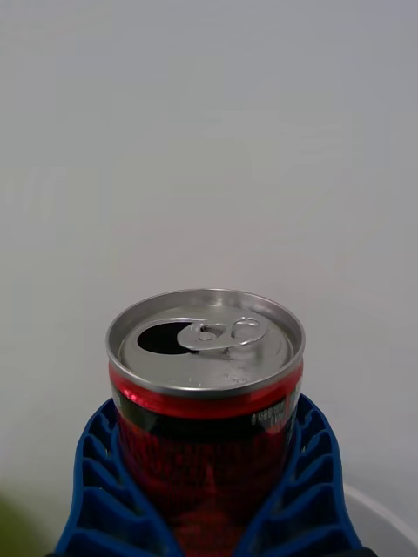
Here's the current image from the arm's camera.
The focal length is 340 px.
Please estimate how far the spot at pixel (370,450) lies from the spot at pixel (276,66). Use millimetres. 228 millimetres
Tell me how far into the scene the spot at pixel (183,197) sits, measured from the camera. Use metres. 0.17 metres
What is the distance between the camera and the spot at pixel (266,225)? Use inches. 7 inches
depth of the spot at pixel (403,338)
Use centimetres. 19 centimetres
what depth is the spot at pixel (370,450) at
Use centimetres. 21 centimetres
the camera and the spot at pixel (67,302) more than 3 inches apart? yes
